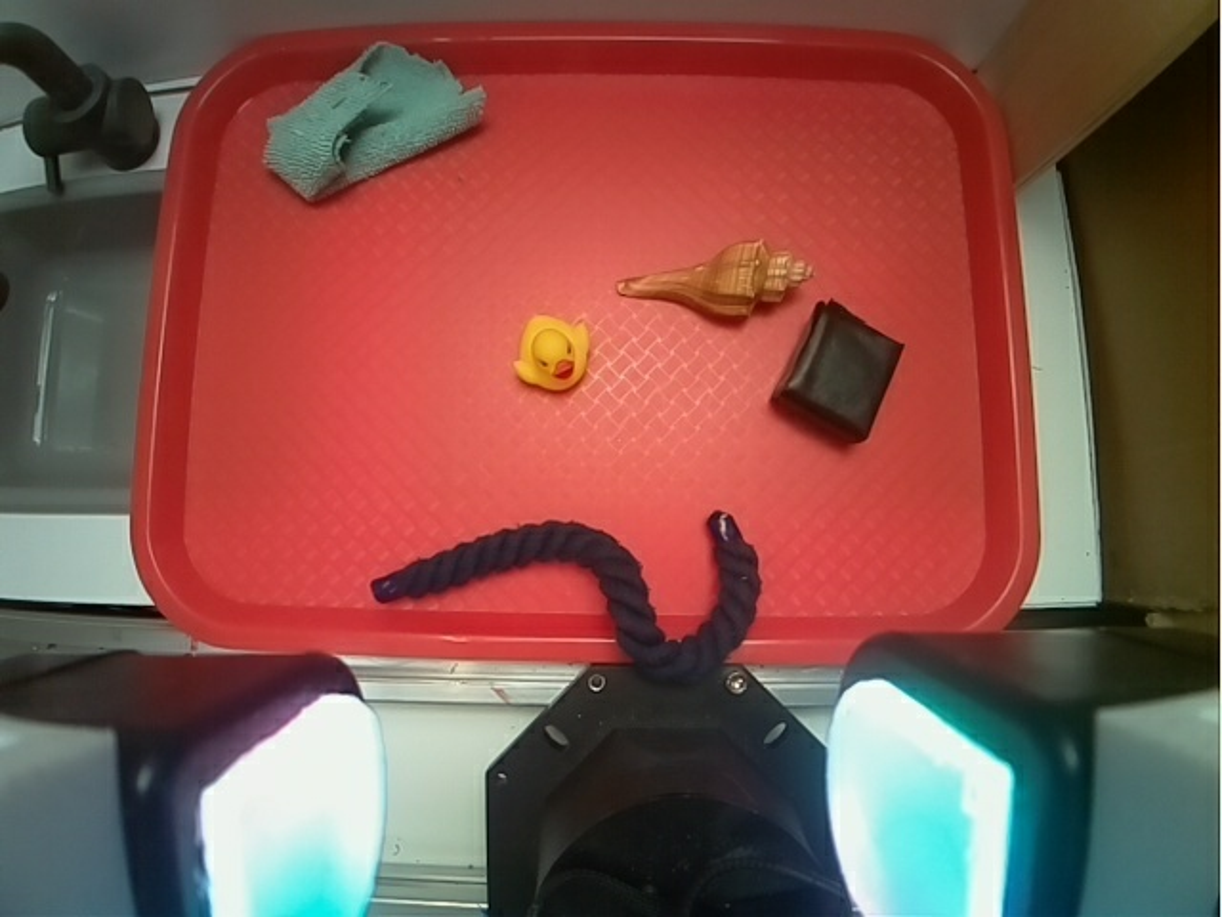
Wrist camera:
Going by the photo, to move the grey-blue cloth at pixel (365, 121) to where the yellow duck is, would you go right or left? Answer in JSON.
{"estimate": "right"}
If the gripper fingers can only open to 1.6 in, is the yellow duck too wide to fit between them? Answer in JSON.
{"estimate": false}
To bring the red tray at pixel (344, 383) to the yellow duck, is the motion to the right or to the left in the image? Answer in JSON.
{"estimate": "right"}
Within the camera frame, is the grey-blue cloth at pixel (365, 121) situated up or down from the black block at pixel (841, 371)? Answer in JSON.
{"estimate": "up"}
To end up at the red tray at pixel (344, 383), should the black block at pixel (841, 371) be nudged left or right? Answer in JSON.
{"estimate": "left"}
